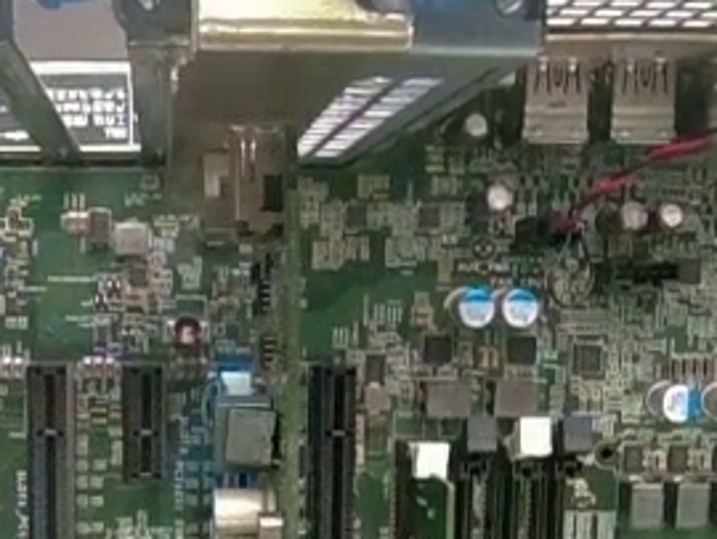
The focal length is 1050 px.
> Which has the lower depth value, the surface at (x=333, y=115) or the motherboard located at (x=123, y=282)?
surface at (x=333, y=115)
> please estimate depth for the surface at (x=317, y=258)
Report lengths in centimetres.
23.2
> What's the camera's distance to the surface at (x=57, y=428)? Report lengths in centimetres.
21.8
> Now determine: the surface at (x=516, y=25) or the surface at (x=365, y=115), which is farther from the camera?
surface at (x=365, y=115)
